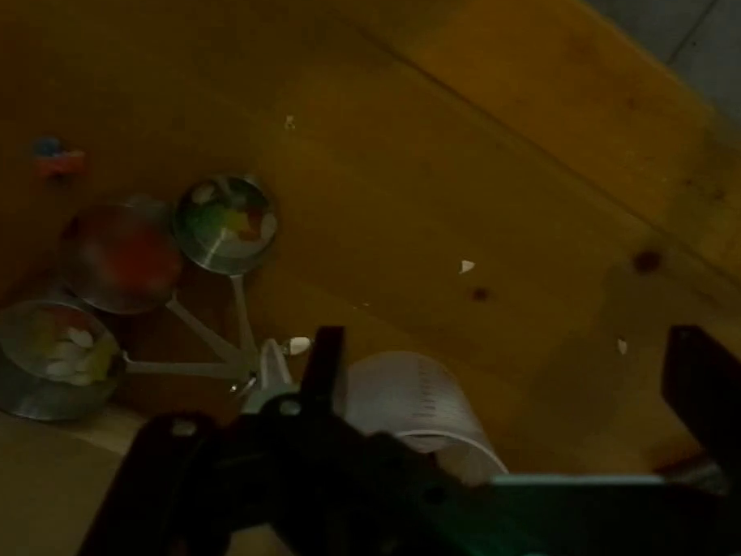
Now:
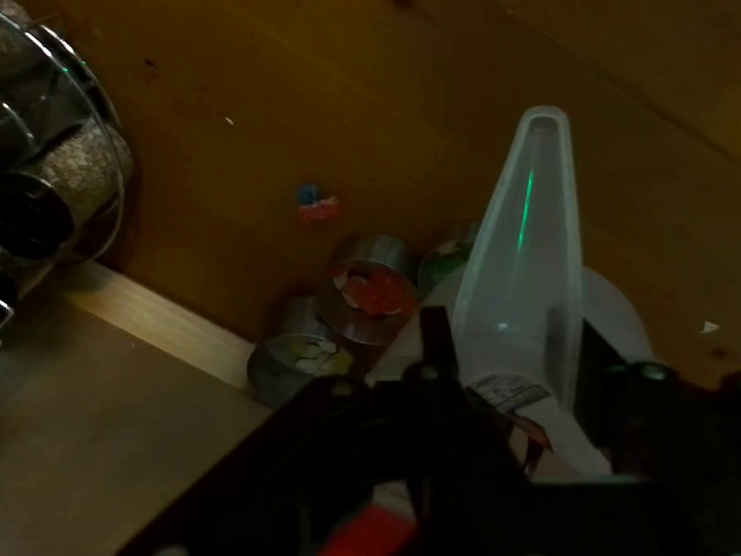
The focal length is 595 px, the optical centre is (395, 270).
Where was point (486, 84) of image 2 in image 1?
[226, 19]
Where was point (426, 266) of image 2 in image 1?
[181, 214]
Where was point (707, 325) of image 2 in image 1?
[464, 264]
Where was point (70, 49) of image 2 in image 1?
out of view
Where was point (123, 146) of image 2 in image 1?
out of view
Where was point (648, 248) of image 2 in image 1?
[399, 186]
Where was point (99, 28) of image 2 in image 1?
out of view
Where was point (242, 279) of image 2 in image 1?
out of view
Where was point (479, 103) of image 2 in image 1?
[222, 39]
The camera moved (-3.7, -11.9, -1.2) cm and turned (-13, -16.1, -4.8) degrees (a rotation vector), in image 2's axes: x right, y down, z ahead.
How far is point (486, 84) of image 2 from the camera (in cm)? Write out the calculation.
Match in image 1: (226, 19)
Lens distortion: small
With the camera's turn undone = (226, 19) rotated by (13, 16.1, 4.8) degrees = (417, -155)
Disparity in y = -155 − 84 = -239 px
Pixels from centre = -155 − 270 = -425 px
Depth = (focal length × move down − pixels from centre × move ahead) / disparity = (595 × (-11.9) − (-425) × (-1.2)) / (-239) = (-7080.5 − 510) / (-239) = -7590.5 / (-239) = 31.8 cm
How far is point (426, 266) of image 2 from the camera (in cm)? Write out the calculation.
Match in image 1: (181, 214)
Lens distortion: small
With the camera's turn undone = (181, 214) rotated by (13, 16.1, 4.8) degrees = (362, 68)
Disparity in y = 68 − 266 = -198 px
Pixels from centre = 68 − 270 = -202 px
Depth = (focal length × move down − pixels from centre × move ahead) / disparity = (595 × (-11.9) − (-202) × (-1.2)) / (-198) = (-7080.5 − 242.4) / (-198) = -7322.9 / (-198) = 37.0 cm
